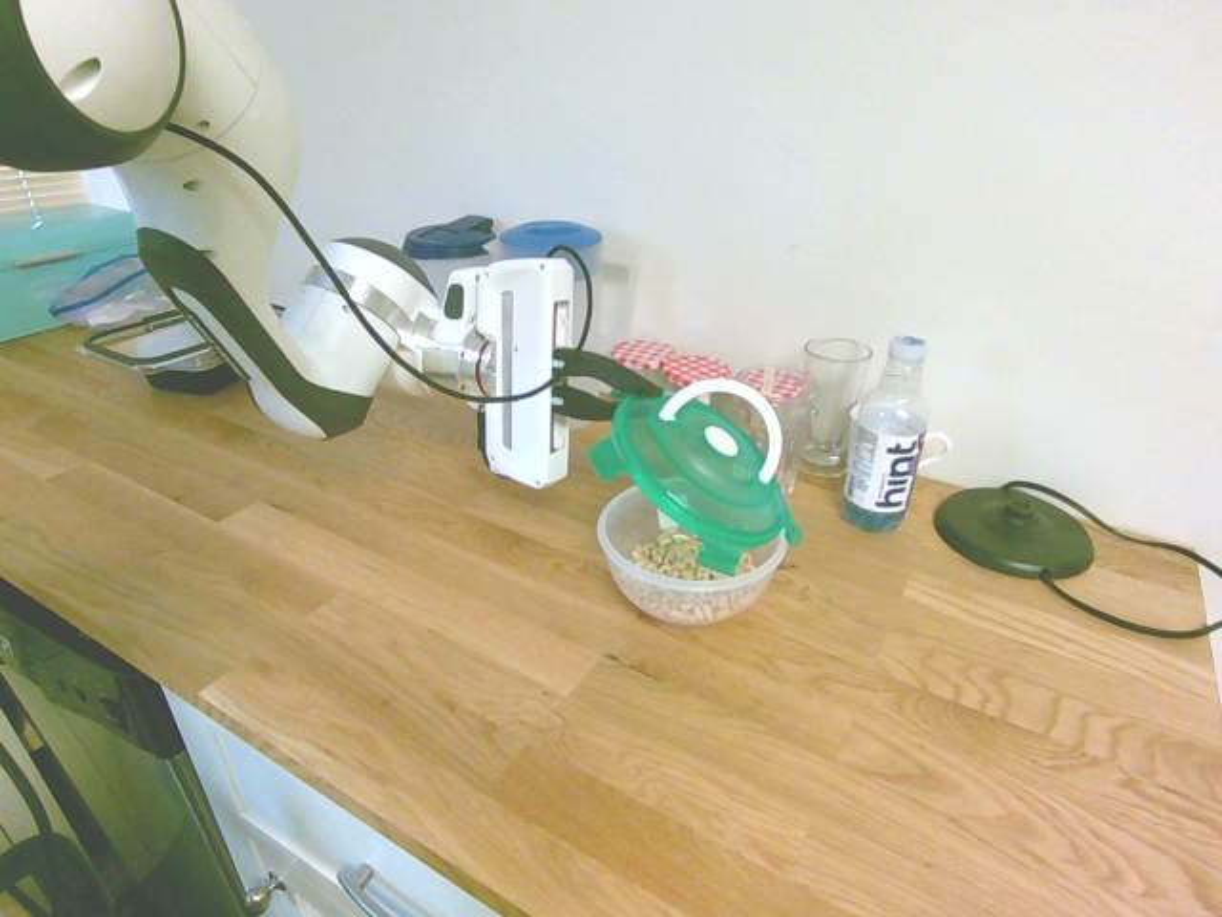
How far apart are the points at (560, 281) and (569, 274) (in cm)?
1.5
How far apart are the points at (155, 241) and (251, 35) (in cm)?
13.2
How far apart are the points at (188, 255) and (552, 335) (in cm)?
27.4
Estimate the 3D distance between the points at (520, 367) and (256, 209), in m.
0.250
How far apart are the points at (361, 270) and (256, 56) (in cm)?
21.7
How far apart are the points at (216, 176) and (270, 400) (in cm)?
21.3
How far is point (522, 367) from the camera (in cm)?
64.9
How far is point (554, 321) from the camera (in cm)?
64.1
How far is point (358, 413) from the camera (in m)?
0.634
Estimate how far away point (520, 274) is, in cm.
62.1
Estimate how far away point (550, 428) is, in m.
0.672
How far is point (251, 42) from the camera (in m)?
0.418
